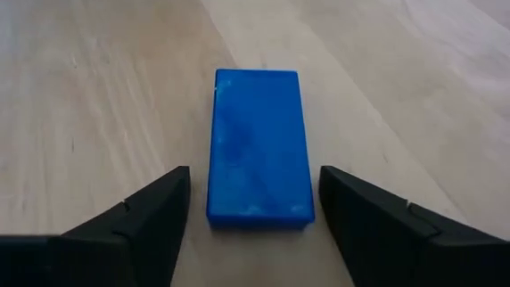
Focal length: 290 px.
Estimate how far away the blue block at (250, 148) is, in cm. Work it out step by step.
Actual size ~ 3.3 cm
Edge pixels: (211, 148), (306, 149)
Size in the image = sqrt((306 - 211)**2 + (149 - 148)**2) = 95 px
Depth = focal length * actual size / size in the image = 290 * 3.3 / 95 = 10.1 cm
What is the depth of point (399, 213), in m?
0.068
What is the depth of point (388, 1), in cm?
16.3
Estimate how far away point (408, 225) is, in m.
0.062
